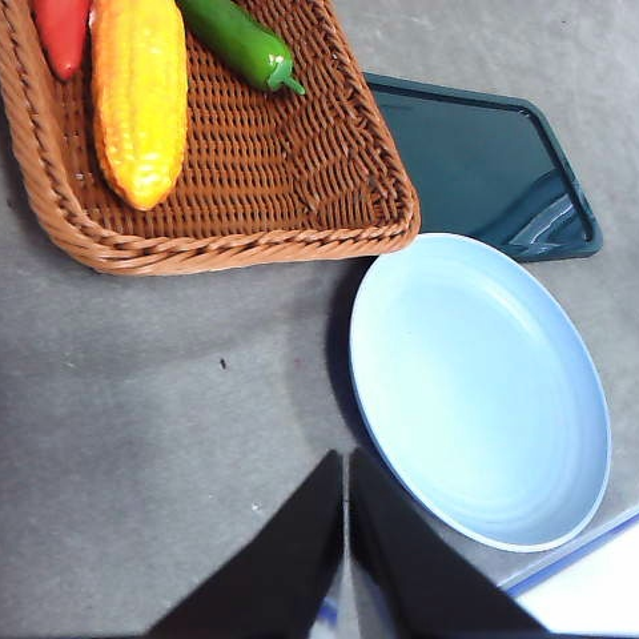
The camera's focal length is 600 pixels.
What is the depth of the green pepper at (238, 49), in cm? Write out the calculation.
Actual span ≈ 3.1 cm
Endpoints: (226, 64), (260, 24)
Apparent span = √((260 − 226)² + (64 − 24)²) = 52 px
Depth = focal length × actual span ÷ apparent span = 600 × 3.1 ÷ 52 = 35.8 cm
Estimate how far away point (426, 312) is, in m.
0.40
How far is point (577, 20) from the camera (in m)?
0.75
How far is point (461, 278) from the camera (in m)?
0.43
